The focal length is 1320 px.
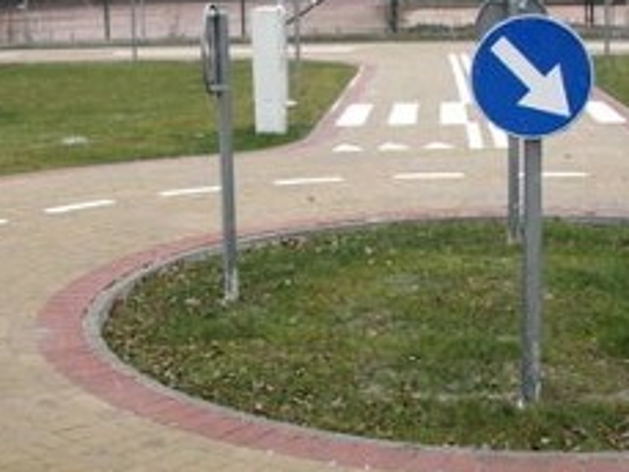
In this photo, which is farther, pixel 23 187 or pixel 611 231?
pixel 23 187

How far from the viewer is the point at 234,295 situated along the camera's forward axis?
24.8ft

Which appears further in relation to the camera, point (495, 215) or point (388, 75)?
point (388, 75)

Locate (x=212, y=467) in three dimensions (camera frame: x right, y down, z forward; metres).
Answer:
(-0.39, 0.89, 5.07)

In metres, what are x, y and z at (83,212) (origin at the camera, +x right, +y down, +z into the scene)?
(-1.84, -0.19, 10.44)

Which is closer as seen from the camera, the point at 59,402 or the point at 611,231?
the point at 59,402

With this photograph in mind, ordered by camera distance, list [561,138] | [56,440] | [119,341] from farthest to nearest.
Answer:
[561,138] > [119,341] > [56,440]

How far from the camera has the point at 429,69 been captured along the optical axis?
23.6 metres

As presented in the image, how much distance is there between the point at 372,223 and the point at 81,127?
300 inches

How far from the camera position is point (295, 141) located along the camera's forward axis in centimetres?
1454

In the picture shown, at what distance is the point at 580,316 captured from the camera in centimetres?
707

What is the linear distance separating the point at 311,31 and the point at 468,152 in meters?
23.9

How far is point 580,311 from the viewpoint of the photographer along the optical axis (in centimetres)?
718

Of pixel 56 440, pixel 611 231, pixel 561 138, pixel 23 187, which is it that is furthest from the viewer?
pixel 561 138

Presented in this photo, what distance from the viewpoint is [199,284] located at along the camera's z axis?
26.2 ft

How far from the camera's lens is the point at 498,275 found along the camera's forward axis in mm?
7971

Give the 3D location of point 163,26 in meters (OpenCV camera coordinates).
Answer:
(-4.83, -6.72, 41.72)

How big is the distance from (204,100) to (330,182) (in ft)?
25.9

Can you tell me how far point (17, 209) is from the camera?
10.7 meters

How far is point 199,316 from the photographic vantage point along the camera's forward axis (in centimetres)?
723

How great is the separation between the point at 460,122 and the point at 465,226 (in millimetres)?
6756

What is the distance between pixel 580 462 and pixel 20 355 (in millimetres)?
2933

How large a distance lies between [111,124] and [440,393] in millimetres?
11255
